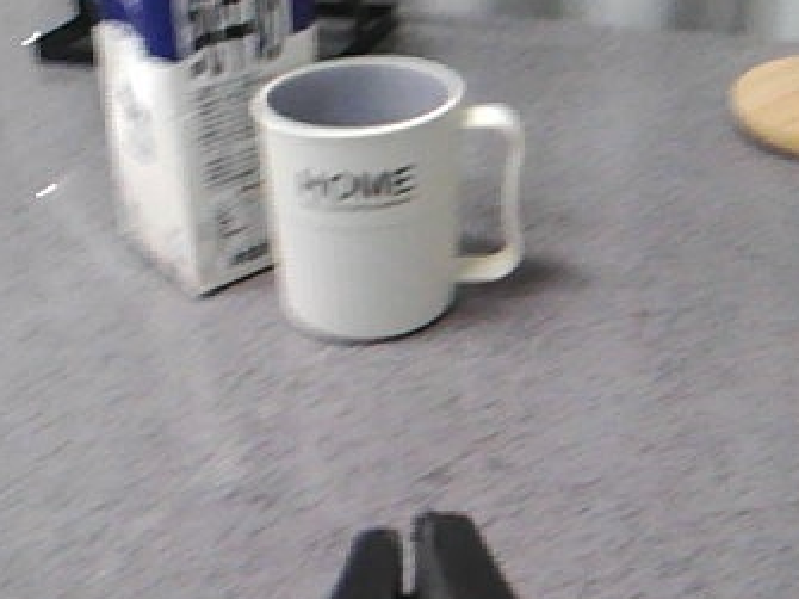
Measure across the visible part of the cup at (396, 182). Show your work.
True size ≈ 11.1 cm
Edge pixels: (377, 55), (418, 327)
Apparent size = √((418 − 377)² + (327 − 55)²) = 275 px
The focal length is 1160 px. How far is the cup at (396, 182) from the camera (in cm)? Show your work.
Distance from the camera = focal length × true size ÷ apparent size = 1160 × 11.1 ÷ 275 = 46.8 cm
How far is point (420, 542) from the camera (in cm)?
11.2
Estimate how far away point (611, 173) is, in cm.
59.3
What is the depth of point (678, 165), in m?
0.595
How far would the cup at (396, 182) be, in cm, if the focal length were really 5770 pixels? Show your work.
Distance from the camera = focal length × true size ÷ apparent size = 5770 × 11.1 ÷ 275 = 232.9 cm
